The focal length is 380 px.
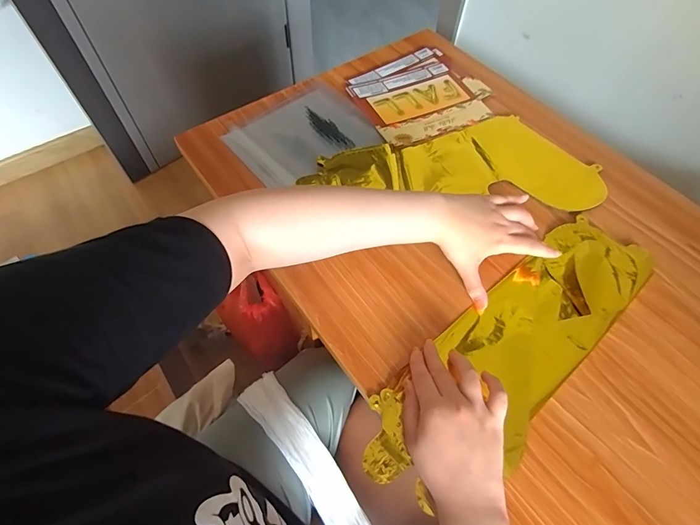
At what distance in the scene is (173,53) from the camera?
1569mm

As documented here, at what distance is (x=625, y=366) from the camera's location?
17.11 inches

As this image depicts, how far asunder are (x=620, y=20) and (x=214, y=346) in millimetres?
1246

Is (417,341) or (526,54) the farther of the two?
(526,54)

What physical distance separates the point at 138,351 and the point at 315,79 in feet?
1.87

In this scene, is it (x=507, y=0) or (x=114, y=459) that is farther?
(x=507, y=0)

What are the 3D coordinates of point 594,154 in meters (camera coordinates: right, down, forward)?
(0.388, -0.172, 0.609)

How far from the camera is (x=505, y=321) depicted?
45.9 centimetres

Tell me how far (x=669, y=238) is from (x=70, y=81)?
70.36 inches

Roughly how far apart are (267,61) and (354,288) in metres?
1.59

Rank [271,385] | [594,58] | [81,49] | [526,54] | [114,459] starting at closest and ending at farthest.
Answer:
[114,459], [271,385], [594,58], [526,54], [81,49]

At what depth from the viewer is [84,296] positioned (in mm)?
247

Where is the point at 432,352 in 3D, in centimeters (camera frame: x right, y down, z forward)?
(9.3, 10.1, 43.2)

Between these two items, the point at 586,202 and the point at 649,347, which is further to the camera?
the point at 586,202

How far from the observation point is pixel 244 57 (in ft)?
5.47

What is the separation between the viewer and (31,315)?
0.22 m

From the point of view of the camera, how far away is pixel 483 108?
0.65m

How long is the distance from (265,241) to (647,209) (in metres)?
0.55

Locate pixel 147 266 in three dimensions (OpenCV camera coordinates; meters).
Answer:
(-0.153, 0.003, 0.289)

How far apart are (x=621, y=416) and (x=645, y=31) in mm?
683

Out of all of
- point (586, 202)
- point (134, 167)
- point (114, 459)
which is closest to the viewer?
point (114, 459)

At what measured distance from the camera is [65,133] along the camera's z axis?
152.3cm

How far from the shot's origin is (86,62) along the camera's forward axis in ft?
4.31
